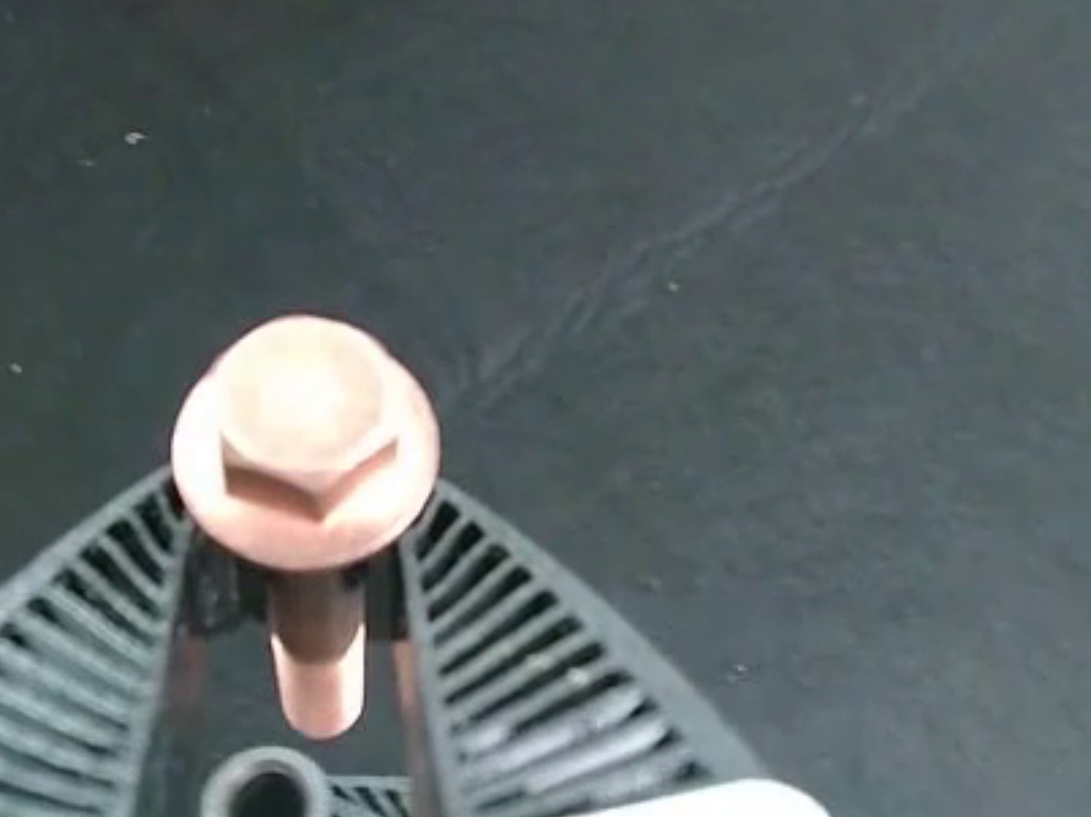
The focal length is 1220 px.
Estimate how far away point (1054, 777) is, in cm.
32.3
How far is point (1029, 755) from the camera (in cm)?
32.5
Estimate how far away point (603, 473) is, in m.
0.354
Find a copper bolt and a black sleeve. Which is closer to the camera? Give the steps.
Copper bolt: pixel (305, 446), depth: about 10.2 cm
Black sleeve: pixel (264, 807), depth: about 17.7 cm
Comparison: 10.2 < 17.7
Closer: copper bolt
